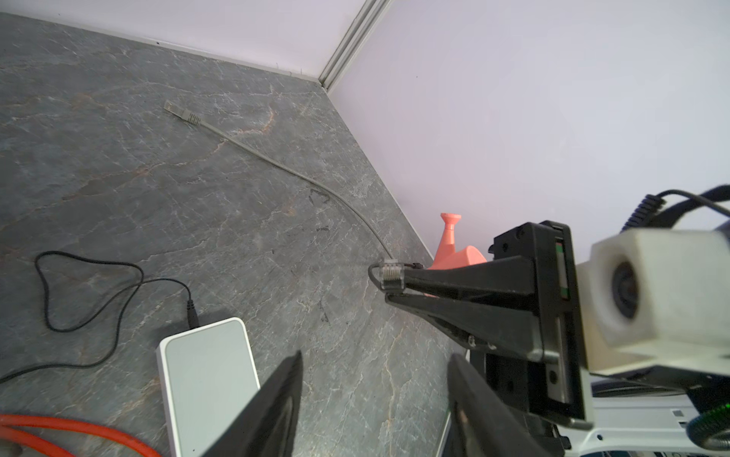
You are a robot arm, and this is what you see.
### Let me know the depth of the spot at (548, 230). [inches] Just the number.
6.0

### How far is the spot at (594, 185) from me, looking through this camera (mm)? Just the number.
517

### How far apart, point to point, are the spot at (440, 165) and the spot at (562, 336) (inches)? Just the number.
22.1

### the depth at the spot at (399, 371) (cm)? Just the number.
40.3

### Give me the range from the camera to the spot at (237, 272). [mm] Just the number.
310

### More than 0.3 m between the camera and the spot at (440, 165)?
yes

